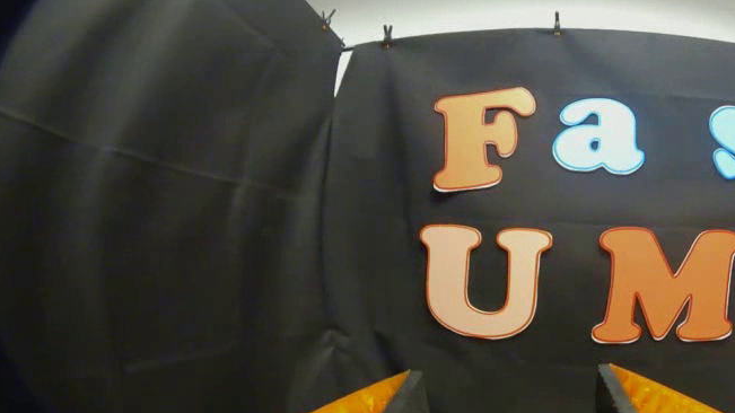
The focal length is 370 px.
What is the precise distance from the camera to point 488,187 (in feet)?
2.629

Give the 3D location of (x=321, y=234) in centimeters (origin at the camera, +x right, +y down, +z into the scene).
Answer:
(-12.8, 8.2, 97.4)

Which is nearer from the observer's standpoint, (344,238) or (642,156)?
(642,156)

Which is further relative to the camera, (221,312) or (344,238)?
(344,238)

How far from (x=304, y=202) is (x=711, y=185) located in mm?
994

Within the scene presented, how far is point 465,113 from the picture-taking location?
2.890 ft

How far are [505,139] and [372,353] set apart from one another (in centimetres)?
71.1

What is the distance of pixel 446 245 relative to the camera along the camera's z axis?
0.820 m

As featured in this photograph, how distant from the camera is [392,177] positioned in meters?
0.955

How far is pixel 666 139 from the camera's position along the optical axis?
0.598m

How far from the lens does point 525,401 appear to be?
0.647 meters

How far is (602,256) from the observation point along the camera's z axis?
625 mm

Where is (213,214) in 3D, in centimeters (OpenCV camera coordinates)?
(-31.4, 1.7, 68.1)

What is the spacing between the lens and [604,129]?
26.91 inches

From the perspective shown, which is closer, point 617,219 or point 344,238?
point 617,219

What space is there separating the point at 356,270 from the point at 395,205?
0.715 ft

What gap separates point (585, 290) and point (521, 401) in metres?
0.332

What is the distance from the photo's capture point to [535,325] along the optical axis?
2.195ft

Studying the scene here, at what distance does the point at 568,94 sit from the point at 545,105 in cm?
6.9

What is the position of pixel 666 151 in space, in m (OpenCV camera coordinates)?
(0.652, -0.150, 0.592)

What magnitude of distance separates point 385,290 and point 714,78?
1.095 meters
